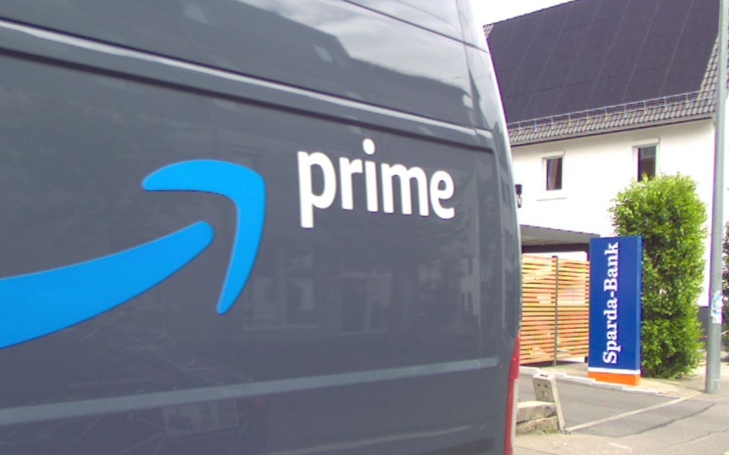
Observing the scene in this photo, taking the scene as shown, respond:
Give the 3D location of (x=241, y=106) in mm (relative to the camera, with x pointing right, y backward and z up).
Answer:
(-289, -1746, 272)

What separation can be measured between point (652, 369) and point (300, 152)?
14.3m

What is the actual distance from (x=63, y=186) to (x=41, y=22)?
31cm

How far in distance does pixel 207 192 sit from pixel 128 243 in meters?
0.21

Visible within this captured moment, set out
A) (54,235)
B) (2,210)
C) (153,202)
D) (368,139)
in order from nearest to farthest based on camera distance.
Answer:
1. (2,210)
2. (54,235)
3. (153,202)
4. (368,139)

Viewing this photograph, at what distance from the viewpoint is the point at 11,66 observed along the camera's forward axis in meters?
1.32

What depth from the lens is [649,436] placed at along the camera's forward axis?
29.9 feet

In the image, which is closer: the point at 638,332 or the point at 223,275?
the point at 223,275

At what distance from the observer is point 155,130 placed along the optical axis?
1.55m

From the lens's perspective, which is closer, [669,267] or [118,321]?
[118,321]

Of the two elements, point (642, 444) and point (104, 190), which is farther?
point (642, 444)

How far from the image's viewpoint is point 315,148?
1.90m

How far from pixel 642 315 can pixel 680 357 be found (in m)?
2.05

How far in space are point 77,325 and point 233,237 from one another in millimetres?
400

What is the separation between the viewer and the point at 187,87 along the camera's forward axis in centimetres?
164

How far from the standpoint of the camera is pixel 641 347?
14785 mm

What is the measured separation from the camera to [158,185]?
1578mm

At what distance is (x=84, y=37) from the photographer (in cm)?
145

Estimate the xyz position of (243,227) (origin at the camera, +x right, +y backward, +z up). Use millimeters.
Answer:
(-298, -1813, 3)

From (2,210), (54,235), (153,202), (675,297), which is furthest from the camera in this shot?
(675,297)

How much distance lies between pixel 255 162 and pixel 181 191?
0.65 feet

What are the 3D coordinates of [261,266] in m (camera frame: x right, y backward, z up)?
(-0.26, -1.85, -0.09)

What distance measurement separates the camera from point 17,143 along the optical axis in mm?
1297
